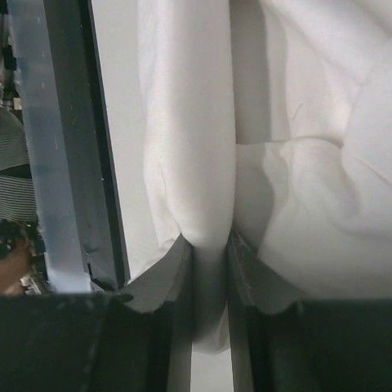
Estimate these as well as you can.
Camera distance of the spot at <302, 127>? 118 millimetres
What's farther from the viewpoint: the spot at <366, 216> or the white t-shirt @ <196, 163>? the white t-shirt @ <196, 163>
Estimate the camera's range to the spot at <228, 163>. 131 millimetres
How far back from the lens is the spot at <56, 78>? 428 millimetres
